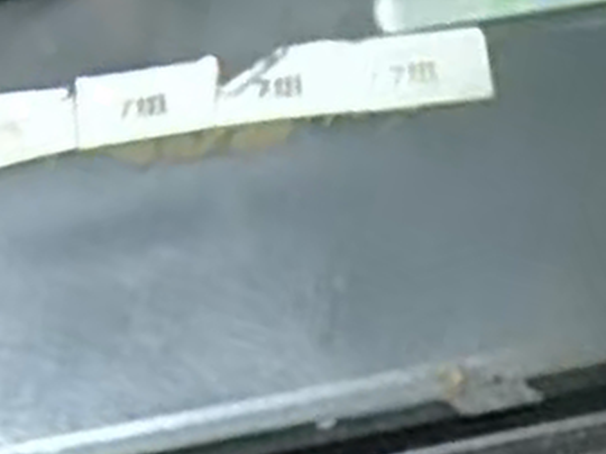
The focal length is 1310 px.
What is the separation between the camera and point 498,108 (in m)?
0.55

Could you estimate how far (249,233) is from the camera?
52.9 centimetres

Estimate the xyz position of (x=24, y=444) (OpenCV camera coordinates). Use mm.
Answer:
(-98, 78, 504)

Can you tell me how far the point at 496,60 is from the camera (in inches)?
22.24

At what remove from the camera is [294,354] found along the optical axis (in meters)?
0.50

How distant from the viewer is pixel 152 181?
1.806 ft

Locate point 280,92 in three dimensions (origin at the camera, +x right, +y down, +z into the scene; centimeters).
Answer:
(-0.9, -5.8, 57.2)

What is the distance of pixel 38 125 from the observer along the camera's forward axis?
0.58m

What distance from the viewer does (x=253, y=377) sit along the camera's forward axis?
0.50 m

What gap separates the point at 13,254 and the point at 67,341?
4.6cm

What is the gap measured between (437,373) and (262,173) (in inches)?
4.46

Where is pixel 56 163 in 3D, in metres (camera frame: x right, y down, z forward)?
(-0.099, -0.027, 0.565)

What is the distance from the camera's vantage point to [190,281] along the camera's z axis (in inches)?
20.57

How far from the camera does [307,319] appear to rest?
1.673 ft

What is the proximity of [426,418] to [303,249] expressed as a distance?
3.46 inches
